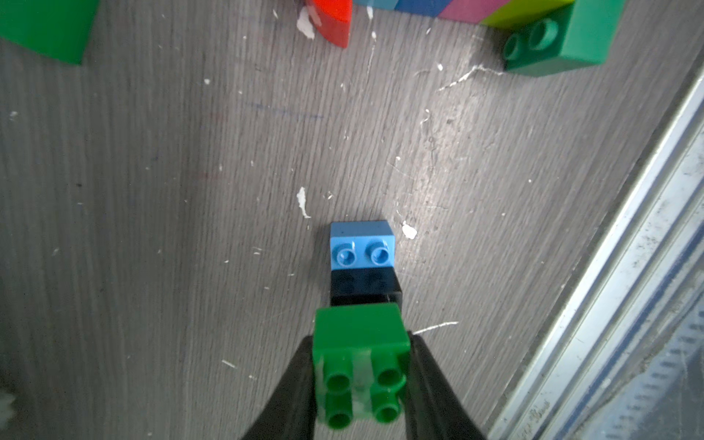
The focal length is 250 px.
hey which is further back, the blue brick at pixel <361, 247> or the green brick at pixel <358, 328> the blue brick
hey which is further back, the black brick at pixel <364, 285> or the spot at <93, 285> the spot at <93, 285>
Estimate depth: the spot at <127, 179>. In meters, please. 0.119 m
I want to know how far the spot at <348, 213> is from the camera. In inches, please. 5.3 in
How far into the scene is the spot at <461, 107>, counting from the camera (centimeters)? 12.3 cm
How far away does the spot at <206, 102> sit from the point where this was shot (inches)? 4.4 in
